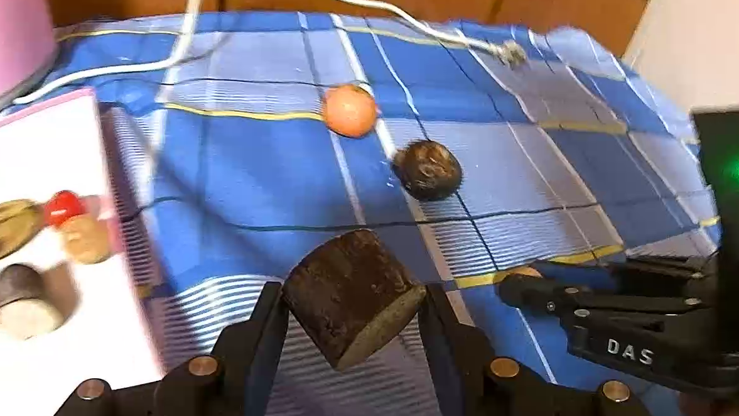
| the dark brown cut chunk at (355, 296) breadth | 3.5 centimetres |
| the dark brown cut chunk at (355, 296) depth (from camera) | 10.4 centimetres |
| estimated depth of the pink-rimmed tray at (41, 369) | 12.2 centimetres |
